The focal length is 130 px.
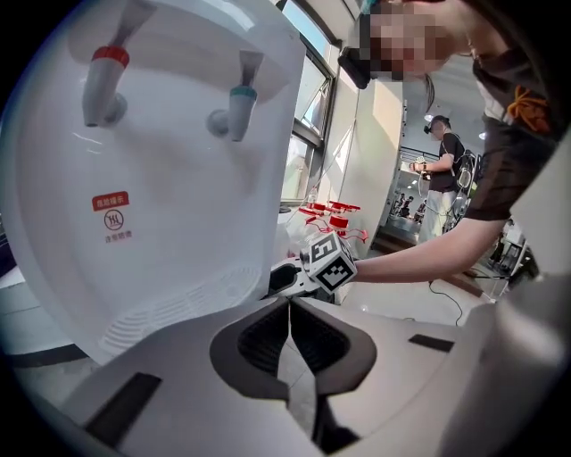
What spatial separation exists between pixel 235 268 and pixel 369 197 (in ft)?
4.106

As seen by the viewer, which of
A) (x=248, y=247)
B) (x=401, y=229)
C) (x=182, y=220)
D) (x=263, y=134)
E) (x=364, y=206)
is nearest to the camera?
(x=182, y=220)

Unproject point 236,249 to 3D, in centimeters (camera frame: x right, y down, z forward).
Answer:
(-7.3, 2.8, 18.6)

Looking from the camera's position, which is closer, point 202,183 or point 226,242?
point 202,183

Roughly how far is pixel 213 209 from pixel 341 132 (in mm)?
1485

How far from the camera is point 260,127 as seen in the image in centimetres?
13.9

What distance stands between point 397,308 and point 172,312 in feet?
3.935

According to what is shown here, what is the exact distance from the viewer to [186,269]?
0.455ft

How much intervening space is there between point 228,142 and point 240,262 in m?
0.165

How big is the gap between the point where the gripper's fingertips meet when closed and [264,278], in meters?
0.138

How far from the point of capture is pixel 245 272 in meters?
0.208

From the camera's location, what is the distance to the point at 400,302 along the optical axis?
77.2 cm

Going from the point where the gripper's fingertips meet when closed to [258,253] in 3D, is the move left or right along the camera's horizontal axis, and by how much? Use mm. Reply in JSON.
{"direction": "left", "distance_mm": 56}

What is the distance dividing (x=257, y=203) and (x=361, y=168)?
125.8cm

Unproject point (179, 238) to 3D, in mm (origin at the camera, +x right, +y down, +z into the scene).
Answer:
(-117, 10, 124)

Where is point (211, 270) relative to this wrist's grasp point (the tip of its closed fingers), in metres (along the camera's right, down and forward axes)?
(-0.112, 0.001, 0.055)

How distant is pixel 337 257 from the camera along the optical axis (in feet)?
0.654

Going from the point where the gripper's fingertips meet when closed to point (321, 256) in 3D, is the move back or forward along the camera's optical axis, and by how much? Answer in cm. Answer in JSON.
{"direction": "forward", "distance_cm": 11.0}

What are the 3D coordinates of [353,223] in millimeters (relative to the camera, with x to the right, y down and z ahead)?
(558, -52, 1071)

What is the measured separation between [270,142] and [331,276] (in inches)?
8.59

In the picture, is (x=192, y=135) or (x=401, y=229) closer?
(x=192, y=135)

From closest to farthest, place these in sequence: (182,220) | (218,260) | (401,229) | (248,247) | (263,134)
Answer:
(182,220), (263,134), (218,260), (248,247), (401,229)

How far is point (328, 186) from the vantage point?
131.7 centimetres

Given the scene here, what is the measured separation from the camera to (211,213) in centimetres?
14.3

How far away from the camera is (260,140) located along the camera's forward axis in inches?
5.83

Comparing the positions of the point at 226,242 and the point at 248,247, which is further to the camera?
the point at 248,247

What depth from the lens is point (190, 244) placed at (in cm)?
13.5
